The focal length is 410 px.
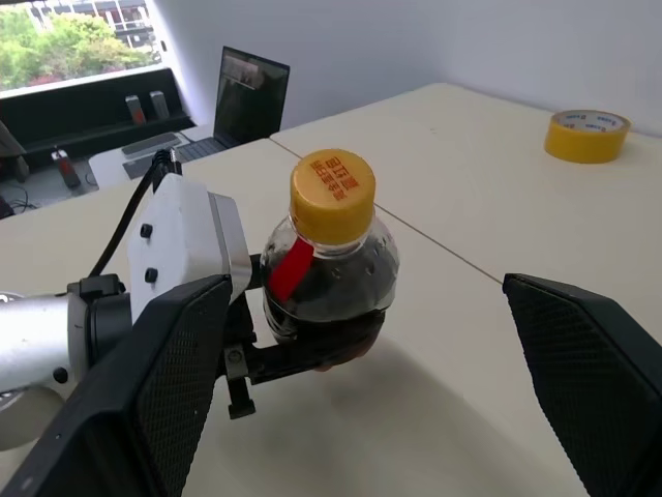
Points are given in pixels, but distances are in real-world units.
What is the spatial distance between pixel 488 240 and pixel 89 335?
320 millimetres

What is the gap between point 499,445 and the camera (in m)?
0.225

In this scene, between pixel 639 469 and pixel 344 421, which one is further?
pixel 344 421

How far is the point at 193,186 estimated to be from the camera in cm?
14.5

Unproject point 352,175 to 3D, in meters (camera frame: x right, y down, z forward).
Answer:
(0.009, -0.023, 0.129)

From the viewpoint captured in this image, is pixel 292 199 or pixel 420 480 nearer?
pixel 292 199

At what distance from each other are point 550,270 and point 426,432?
181mm

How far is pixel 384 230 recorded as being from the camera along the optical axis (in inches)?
6.58

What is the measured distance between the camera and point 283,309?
0.529ft

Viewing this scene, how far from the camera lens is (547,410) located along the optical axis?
83mm

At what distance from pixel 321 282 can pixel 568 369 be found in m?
0.089

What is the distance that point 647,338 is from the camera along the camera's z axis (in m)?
0.066

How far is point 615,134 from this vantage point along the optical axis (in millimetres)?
445

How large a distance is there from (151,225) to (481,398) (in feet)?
0.702

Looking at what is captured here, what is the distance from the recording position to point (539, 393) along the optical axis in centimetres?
8.7

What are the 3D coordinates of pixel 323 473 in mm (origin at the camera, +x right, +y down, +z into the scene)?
(-1, 124, 222)

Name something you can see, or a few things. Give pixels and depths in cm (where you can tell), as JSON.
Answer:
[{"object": "clear bottle", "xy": [329, 278]}, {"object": "yellow-orange cap", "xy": [331, 193], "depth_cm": 12.4}]

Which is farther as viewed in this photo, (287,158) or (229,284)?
(287,158)
